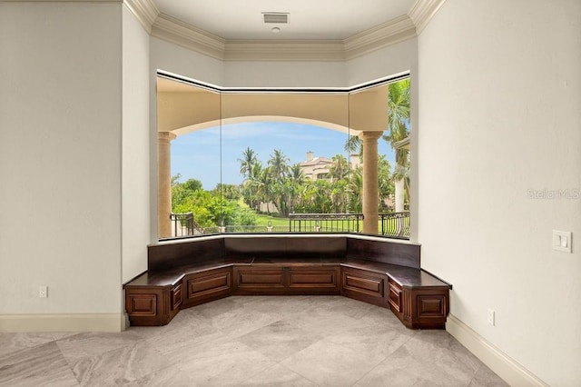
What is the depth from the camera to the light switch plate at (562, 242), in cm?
195.9
